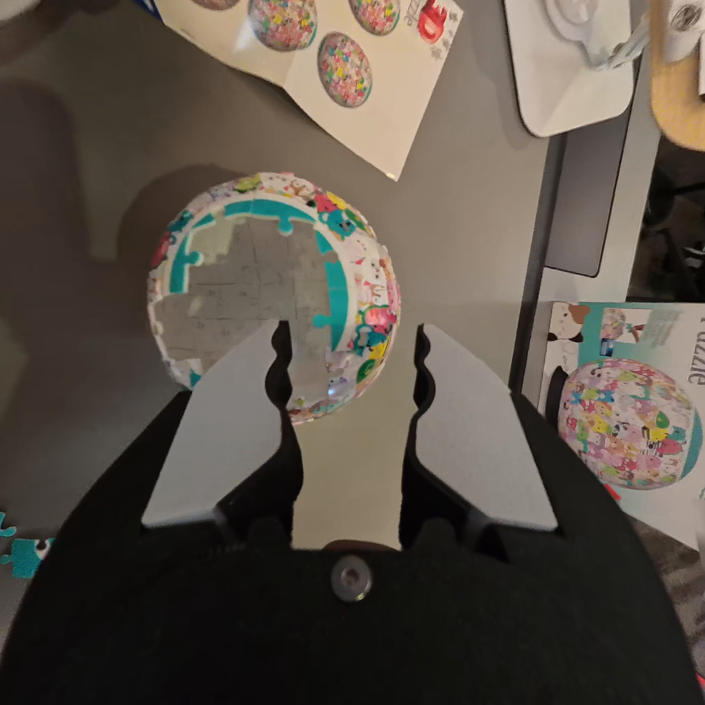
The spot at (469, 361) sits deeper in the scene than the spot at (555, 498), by 0.04 m.
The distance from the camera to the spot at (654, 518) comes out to 0.28 m.
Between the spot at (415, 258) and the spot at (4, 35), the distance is 0.28 m.
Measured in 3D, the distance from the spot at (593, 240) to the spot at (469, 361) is 0.39 m.
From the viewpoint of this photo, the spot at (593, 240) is 0.37 m away.
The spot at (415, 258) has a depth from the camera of 0.29 m.
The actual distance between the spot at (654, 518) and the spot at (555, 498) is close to 0.33 m.
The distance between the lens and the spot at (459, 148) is 0.29 m.
